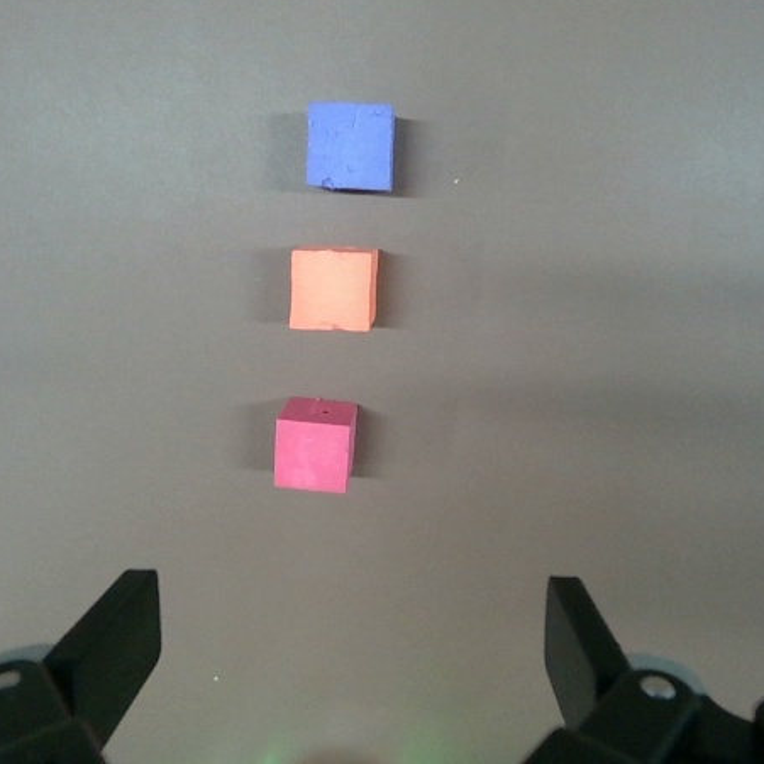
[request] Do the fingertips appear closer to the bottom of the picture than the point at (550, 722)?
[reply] No
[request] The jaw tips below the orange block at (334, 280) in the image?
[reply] Yes
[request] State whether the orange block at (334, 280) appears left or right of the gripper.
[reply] Left
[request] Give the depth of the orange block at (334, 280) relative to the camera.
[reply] Around 0.497 meters
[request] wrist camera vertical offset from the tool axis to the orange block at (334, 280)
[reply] 0.096 meters up
